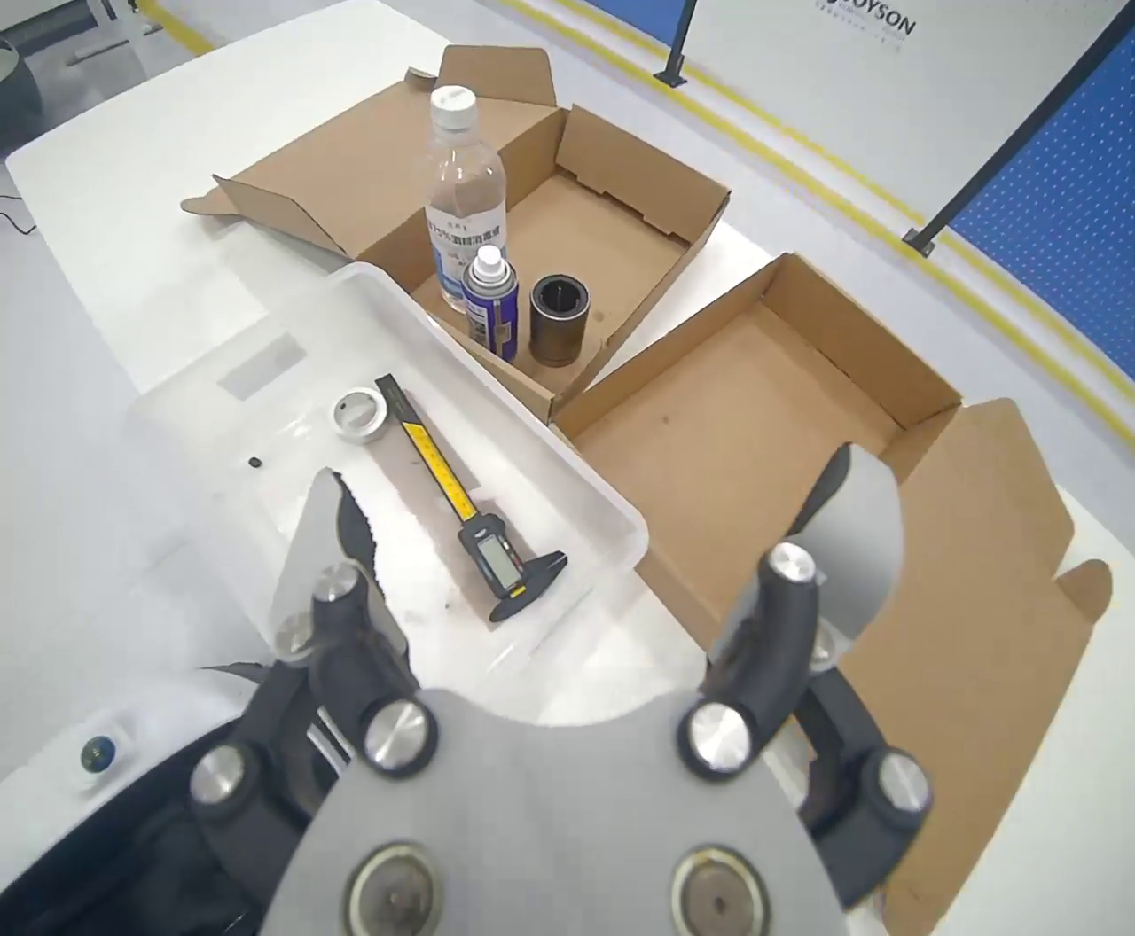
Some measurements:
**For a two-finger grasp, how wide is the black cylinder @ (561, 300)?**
Something like 4.7cm.

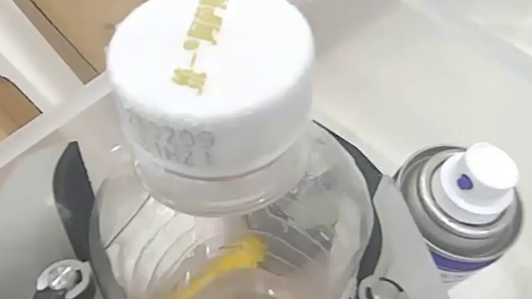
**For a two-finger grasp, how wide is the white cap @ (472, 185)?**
Something like 2.4cm.

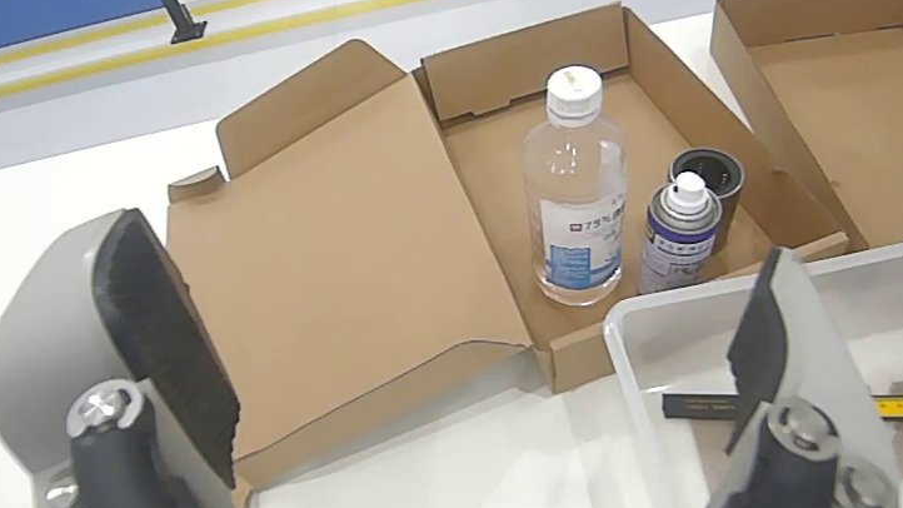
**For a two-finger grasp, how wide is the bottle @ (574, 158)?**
Something like 6.0cm.

